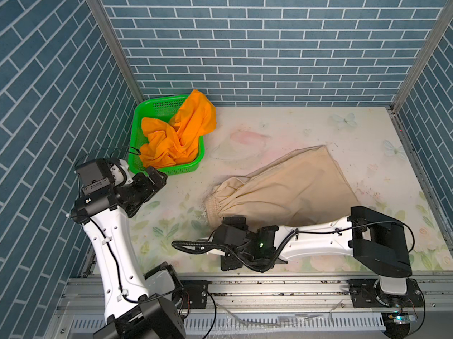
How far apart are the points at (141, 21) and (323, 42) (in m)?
0.69
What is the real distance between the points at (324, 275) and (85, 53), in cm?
104.4
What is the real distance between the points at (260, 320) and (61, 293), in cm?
57.4
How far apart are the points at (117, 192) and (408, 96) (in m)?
1.20
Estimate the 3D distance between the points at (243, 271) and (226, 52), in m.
0.80
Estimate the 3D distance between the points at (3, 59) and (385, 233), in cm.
88.1
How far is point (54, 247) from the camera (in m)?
0.72
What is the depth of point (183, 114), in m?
1.03
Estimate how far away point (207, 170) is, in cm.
102.9
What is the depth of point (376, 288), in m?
0.74
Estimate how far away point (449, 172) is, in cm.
92.9
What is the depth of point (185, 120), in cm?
101.3
